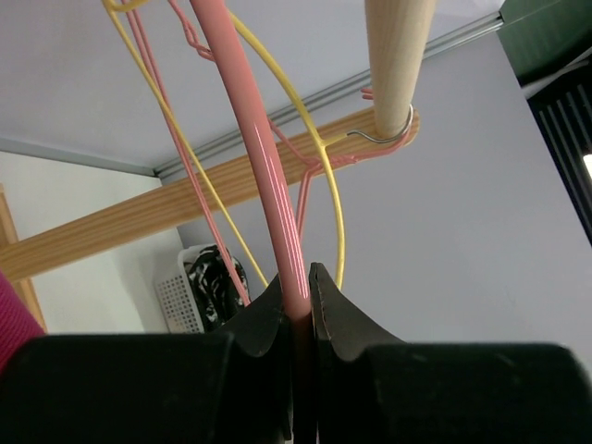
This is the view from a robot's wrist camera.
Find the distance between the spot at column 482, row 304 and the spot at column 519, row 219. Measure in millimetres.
roughly 213 millimetres
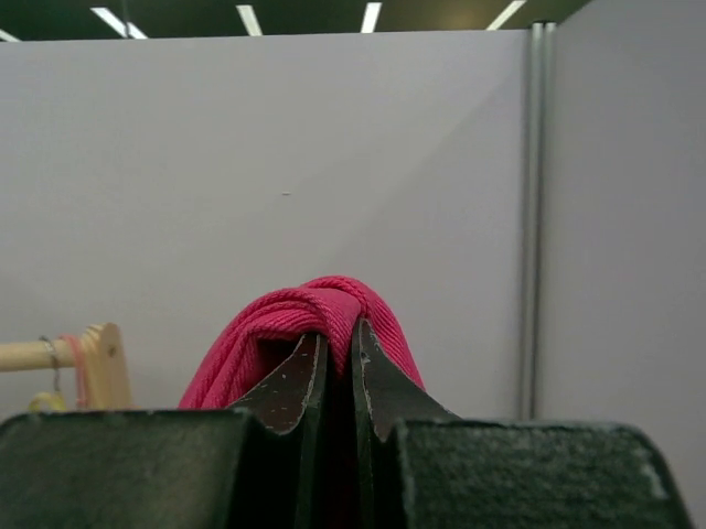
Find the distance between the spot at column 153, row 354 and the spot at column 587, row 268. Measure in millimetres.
roughly 662 millimetres
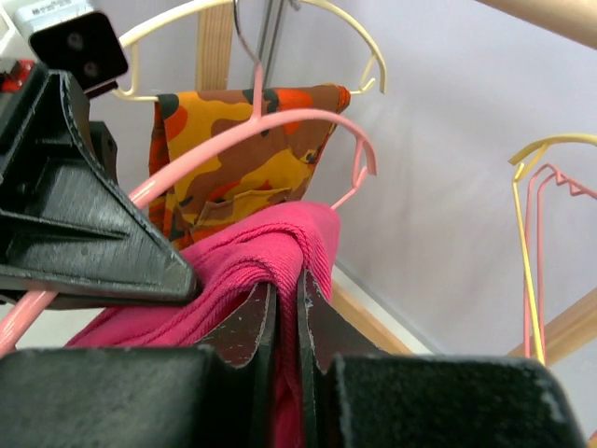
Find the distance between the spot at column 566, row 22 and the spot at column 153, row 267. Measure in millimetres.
roughly 283 millimetres
